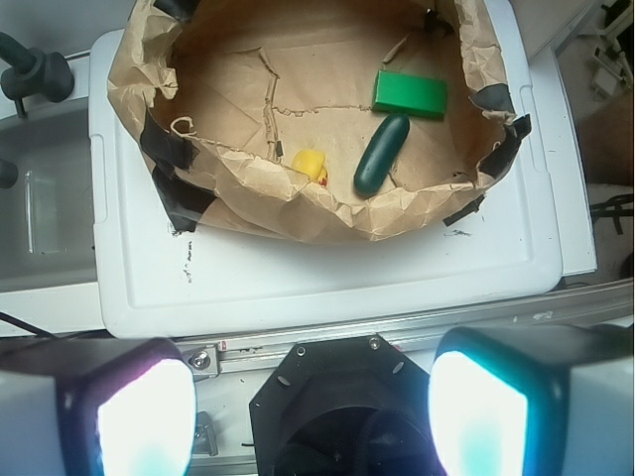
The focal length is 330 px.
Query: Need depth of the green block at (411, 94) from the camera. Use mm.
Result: about 280 millimeters
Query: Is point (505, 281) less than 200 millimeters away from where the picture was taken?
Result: no
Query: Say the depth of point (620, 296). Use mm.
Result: about 284 millimeters
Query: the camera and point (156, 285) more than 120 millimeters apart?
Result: yes
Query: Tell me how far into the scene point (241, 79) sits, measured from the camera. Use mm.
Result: about 301 millimeters
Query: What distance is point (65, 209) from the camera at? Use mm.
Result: about 323 millimeters
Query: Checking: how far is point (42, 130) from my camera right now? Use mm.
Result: about 328 millimeters
